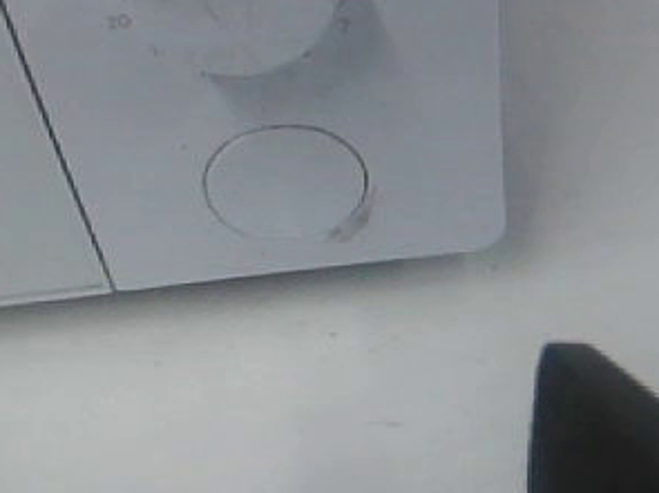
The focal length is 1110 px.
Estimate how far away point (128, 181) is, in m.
0.24
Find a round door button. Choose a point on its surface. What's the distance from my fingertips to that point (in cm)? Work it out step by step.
Where the fingertips would meet: at (245, 419), depth ≈ 12.0 cm
Round door button: at (289, 186), depth ≈ 24.0 cm
Forward = object depth - fingertip depth = 24.0 - 12.0 = 12.0 cm
Right of the fingertips ≈ 1.0 cm
Down from the fingertips ≈ -1.9 cm
Total distance = √(forward² + right² + down²) = √(12.0² + 1.0² + (-1.9)²) = 12.2 cm
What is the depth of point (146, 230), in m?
0.25
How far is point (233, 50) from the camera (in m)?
0.20
